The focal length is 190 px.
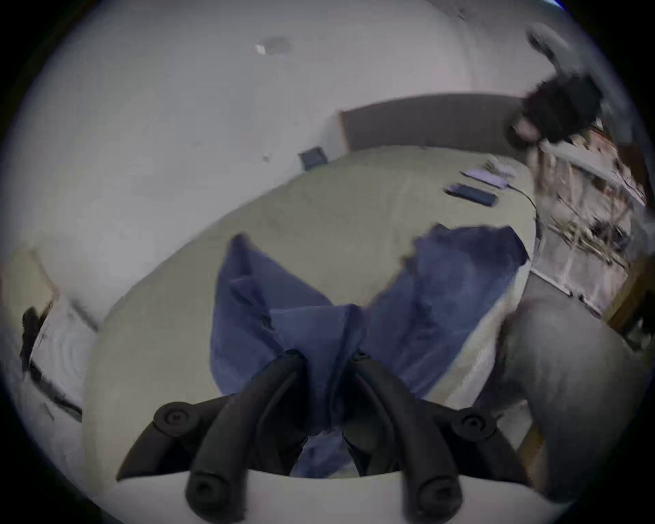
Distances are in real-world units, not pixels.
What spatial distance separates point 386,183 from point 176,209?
1.06m

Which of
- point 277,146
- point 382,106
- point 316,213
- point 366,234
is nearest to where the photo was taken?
point 366,234

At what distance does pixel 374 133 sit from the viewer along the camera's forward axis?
96.5 cm

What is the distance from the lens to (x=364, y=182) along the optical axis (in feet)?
2.16

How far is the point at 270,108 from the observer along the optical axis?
0.91 m

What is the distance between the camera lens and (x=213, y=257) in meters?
0.58

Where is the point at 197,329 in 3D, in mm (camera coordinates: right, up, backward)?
(-276, -142, -334)

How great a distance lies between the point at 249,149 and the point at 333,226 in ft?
2.90

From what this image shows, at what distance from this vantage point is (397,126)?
814mm

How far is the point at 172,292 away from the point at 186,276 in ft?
0.26

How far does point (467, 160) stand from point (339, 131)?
0.95 metres

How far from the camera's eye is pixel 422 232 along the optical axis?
36.8 centimetres

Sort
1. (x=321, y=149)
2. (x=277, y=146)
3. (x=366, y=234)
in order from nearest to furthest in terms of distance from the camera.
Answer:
(x=366, y=234) → (x=277, y=146) → (x=321, y=149)

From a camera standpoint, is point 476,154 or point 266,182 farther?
point 266,182

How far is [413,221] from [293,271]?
286mm

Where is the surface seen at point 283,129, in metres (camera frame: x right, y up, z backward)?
(-0.279, 0.844, -1.014)

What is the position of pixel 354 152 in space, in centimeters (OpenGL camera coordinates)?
(18.2, 74.2, -116.3)

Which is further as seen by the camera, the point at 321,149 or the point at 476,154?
the point at 321,149

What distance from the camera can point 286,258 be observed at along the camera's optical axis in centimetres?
43.2

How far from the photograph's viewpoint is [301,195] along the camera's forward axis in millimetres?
764

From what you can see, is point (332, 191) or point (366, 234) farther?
point (332, 191)

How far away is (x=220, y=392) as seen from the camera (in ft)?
0.71

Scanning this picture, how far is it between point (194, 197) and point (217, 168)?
0.21 meters
